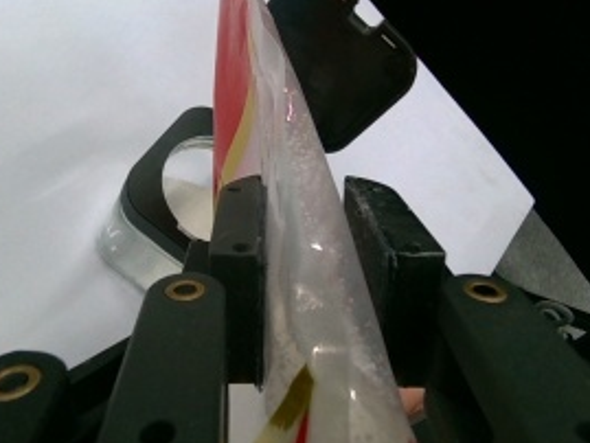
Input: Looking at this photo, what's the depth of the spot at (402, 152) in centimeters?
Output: 43
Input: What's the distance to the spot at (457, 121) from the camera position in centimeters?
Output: 48
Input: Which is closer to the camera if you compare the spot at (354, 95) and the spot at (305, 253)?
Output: spot at (305, 253)
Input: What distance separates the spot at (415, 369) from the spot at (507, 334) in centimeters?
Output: 2
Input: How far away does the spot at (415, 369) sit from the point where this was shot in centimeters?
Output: 9
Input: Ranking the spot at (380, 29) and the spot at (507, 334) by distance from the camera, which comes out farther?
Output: spot at (380, 29)
